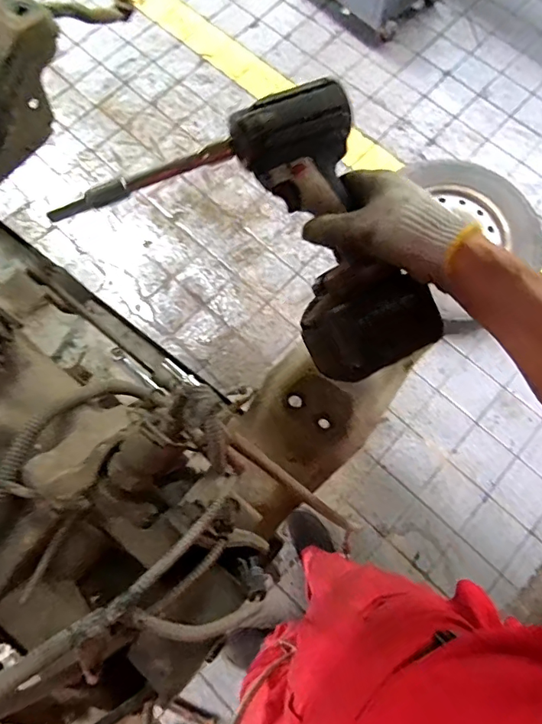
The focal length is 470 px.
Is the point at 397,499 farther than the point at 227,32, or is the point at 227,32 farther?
the point at 227,32

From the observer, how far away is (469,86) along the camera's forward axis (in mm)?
1859

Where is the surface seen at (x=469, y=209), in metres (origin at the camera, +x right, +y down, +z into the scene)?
(0.668, -0.514, 1.557)

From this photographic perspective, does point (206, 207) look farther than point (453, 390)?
Yes

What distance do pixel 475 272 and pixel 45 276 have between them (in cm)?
34.3

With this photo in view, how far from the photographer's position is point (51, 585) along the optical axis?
0.971 feet

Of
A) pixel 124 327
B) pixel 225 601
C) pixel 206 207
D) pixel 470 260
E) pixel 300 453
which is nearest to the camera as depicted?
pixel 225 601

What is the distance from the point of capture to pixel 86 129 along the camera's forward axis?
5.880 ft

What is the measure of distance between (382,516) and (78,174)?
1.625 metres

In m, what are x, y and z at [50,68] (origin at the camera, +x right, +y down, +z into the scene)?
(-0.892, -1.189, 1.858)

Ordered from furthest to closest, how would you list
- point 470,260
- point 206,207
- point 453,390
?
point 206,207
point 453,390
point 470,260

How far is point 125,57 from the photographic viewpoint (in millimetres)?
1901

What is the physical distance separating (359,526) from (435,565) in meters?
0.238

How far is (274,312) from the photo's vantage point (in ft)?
5.258

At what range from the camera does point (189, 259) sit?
163.4cm

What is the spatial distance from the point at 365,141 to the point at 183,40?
2.978ft

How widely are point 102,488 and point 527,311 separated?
0.350 m

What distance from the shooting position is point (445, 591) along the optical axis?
135.2 cm

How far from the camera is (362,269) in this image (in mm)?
431

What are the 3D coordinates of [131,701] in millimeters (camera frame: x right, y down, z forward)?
(-95, 230, 325)

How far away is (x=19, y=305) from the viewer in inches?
13.06

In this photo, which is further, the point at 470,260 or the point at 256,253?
the point at 256,253

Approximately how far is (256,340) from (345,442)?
1063mm
